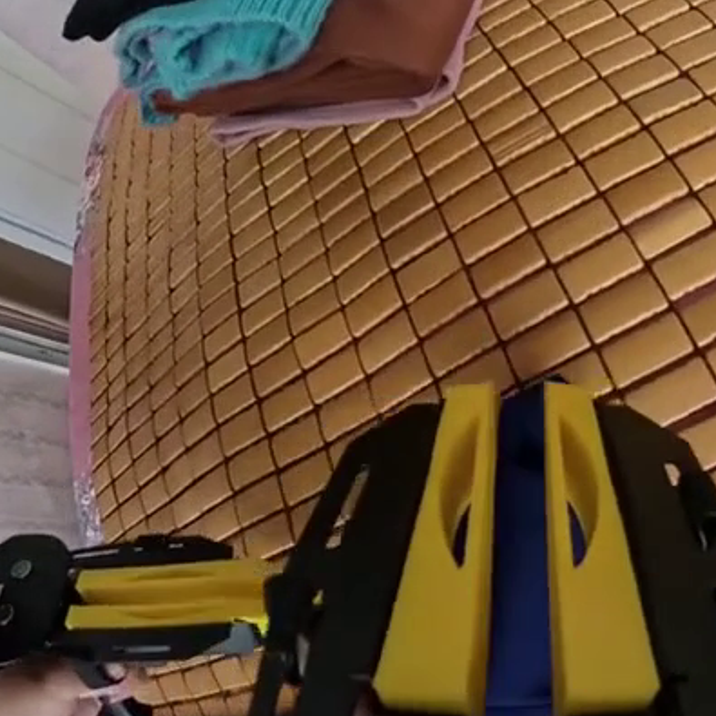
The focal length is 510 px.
nearer the camera, point (617, 640) or point (319, 13): Point (617, 640)
which nearer point (579, 352) or point (428, 339): Point (579, 352)
point (495, 336) range from camera: 9.8 inches
3D dist point (495, 336) to point (524, 325): 0.6 inches
depth to point (537, 283): 9.6 inches
